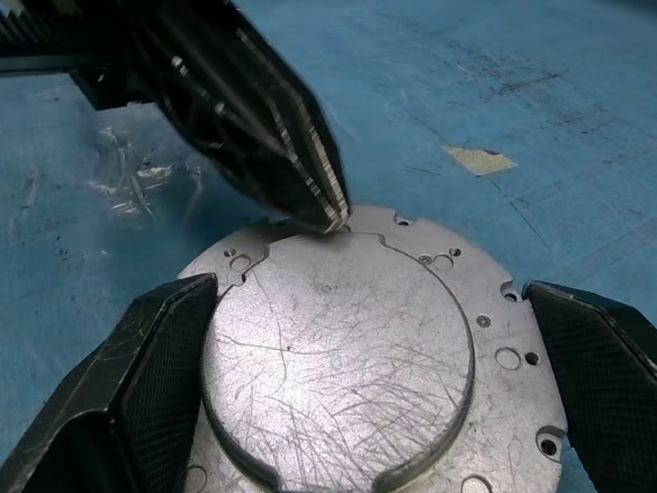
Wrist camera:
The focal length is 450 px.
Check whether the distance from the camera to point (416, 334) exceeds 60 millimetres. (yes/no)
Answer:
Yes.
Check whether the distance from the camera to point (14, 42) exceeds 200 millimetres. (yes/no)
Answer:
No.
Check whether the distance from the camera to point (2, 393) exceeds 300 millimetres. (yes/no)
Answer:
No.
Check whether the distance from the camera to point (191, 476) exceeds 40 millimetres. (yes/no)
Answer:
Yes.
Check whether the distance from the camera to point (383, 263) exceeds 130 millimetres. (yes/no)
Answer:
No.
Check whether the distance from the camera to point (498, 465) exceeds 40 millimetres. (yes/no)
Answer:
Yes.
